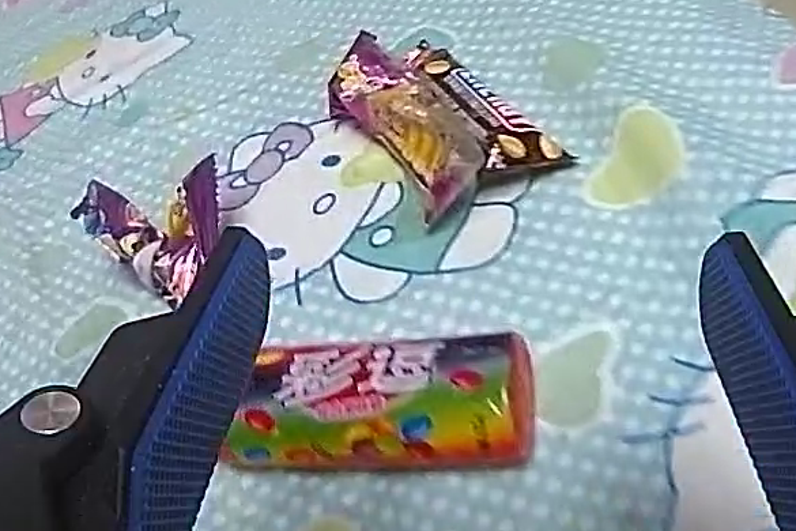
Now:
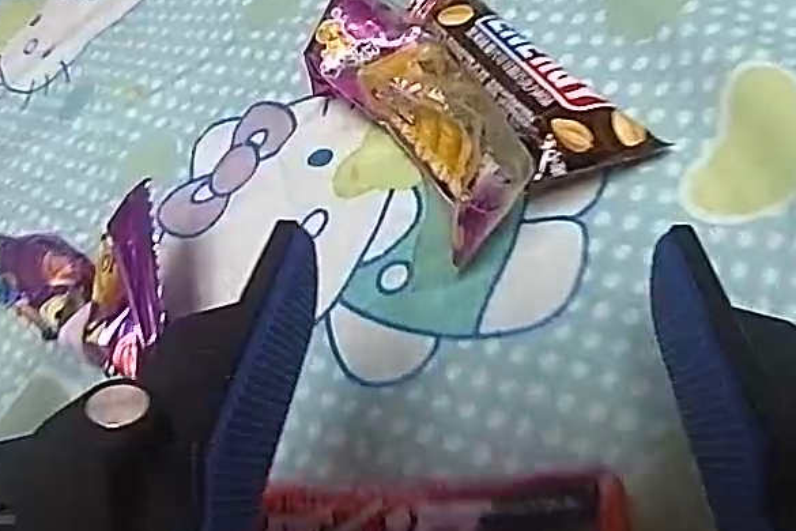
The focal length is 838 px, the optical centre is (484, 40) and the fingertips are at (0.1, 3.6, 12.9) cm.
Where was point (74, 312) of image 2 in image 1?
[145, 245]
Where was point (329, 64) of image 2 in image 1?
[347, 92]
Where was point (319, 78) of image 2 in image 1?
[337, 102]
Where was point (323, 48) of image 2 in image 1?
[342, 81]
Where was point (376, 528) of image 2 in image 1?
[367, 358]
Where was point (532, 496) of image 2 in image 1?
[470, 342]
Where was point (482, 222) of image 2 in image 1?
[449, 191]
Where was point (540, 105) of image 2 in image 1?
[492, 126]
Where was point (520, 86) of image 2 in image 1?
[479, 114]
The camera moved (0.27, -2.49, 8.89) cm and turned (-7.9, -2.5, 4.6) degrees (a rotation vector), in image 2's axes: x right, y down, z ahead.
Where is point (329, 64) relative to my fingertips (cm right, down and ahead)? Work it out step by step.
In image 1: (347, 92)
Lens distortion: small
With the camera's turn undone = (347, 92) rotated by (7.9, 2.5, -4.6) degrees = (384, -14)
Disparity in y = -14 - 64 = -78 px
Pixels from centre = -14 - 40 = -54 px
Depth = (focal length * move down - pixels from centre * move ahead) / disparity = (838 * (-2.49) - (-54) * 8.89) / (-78) = (-2086.62 - (-480.06)) / (-78) = -1606.56 / (-78) = 20.6 cm
Right of the camera = (x - centre x) * depth / focal length = (329 - 484) * 20.6 / 838 = -3.8 cm
Down from the camera = (y - centre y) * depth / focal length = (64 - 40) * 20.6 / 838 = 0.6 cm
From the fingertips = (right, down, depth) - fingertips = (-3.8, 0.6, 20.6) - (0.1, 3.6, 12.9) = (-3.9, -3.0, 7.7) cm
Between the fingers? no
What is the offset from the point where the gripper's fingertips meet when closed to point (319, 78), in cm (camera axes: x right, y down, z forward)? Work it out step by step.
In image 1: (337, 102)
Lens distortion: small
With the camera's turn undone = (337, 102) rotated by (7.9, 2.5, -4.6) degrees = (375, -4)
Disparity in y = -4 - 78 = -82 px
Pixels from centre = -4 - 40 = -44 px
Depth = (focal length * move down - pixels from centre * move ahead) / disparity = (838 * (-2.49) - (-44) * 8.89) / (-82) = (-2086.62 - (-391.16)) / (-82) = -1695.46 / (-82) = 20.7 cm
Right of the camera = (x - centre x) * depth / focal length = (319 - 484) * 20.7 / 838 = -4.1 cm
Down from the camera = (y - centre y) * depth / focal length = (78 - 40) * 20.7 / 838 = 0.9 cm
From the fingertips = (right, down, depth) - fingertips = (-4.1, 0.9, 20.7) - (0.1, 3.6, 12.9) = (-4.2, -2.7, 7.8) cm
Between the fingers? no
